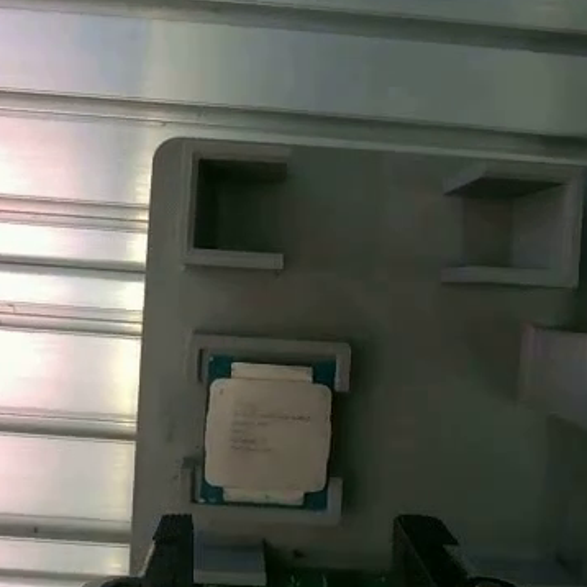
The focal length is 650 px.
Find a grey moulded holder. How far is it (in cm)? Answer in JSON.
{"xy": [522, 207], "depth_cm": 22.9}
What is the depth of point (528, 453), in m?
0.244
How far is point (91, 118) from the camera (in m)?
0.243
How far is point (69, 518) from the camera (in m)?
0.246
